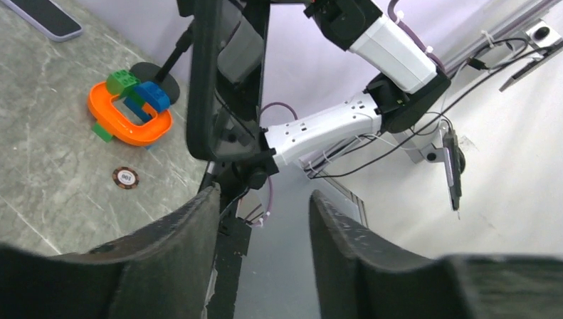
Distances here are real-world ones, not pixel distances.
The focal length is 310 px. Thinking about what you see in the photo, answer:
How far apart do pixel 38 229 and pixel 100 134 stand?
17.7 centimetres

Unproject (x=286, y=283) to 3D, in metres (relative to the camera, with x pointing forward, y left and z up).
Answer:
(0.589, -0.009, -0.238)

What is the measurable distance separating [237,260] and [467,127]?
899mm

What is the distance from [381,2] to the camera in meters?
0.681

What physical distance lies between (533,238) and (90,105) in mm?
1839

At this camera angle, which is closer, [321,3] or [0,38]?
[321,3]

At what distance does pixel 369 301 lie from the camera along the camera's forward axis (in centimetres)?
5.5

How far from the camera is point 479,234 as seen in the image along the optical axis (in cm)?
142.2

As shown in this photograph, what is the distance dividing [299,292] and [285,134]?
31.3 cm

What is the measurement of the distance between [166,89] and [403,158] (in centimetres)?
81.5

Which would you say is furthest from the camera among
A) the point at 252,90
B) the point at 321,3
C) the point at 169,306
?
the point at 321,3

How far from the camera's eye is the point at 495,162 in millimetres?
1137

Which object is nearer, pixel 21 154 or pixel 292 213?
pixel 21 154

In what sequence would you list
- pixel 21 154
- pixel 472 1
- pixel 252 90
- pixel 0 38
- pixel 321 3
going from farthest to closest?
pixel 472 1
pixel 0 38
pixel 21 154
pixel 321 3
pixel 252 90

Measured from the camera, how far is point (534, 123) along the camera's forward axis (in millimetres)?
1026

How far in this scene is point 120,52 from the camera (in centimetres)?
63.3

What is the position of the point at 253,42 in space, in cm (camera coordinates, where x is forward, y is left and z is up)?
(17.1, 1.6, 6.5)

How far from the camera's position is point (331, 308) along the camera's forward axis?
8.7 centimetres

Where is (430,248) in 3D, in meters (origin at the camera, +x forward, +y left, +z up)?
(1.481, -0.717, -0.429)

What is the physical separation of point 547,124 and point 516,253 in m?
0.813

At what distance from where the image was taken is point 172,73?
732 millimetres

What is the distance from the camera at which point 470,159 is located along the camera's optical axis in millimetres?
1121

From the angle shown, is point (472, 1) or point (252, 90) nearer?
point (252, 90)
